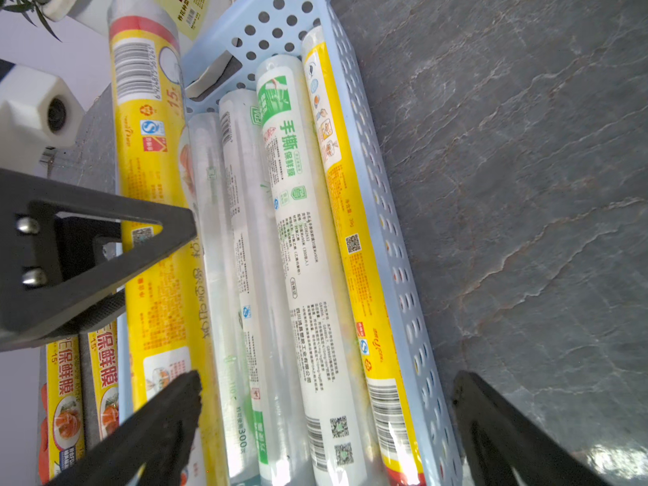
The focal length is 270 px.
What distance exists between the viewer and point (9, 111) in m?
0.119

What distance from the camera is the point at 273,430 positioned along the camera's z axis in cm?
18.8

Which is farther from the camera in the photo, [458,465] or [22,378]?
[22,378]

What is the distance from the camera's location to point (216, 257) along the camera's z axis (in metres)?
0.240

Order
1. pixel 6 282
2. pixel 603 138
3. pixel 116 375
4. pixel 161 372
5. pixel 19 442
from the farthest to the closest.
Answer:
pixel 19 442
pixel 116 375
pixel 603 138
pixel 161 372
pixel 6 282

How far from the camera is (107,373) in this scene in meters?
0.343

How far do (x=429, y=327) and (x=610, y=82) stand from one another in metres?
0.168

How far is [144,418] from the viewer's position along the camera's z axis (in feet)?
0.235

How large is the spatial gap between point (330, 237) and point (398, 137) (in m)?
0.091

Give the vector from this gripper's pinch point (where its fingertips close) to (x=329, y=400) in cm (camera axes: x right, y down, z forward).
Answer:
(0.3, 4.3, 7.6)

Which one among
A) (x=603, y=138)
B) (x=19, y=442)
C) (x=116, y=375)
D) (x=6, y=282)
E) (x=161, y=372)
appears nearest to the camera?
(x=6, y=282)

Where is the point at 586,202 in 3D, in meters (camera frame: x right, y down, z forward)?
(0.147, -0.021, 0.152)

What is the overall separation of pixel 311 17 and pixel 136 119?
0.147 metres

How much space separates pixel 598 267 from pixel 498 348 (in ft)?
0.218

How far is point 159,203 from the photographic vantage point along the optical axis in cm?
13.4

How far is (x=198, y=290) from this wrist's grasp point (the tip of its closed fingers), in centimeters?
8.7

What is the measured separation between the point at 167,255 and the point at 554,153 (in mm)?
220

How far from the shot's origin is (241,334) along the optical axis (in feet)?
0.746

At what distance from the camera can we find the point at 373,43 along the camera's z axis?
0.747 feet

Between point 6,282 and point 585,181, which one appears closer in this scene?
point 6,282

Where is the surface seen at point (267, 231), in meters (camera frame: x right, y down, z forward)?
(-0.046, -0.009, 0.218)

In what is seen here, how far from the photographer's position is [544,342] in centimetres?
15.7

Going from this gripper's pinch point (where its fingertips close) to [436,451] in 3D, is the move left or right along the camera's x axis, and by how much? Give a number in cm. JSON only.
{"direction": "right", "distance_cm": 5.4}

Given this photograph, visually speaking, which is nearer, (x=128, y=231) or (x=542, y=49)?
(x=128, y=231)

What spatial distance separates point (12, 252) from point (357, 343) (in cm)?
16.8

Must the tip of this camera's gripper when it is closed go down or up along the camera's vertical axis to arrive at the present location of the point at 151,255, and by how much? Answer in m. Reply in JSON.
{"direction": "up", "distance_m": 0.044}

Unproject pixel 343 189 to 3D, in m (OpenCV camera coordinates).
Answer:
(0.013, -0.034, 0.185)
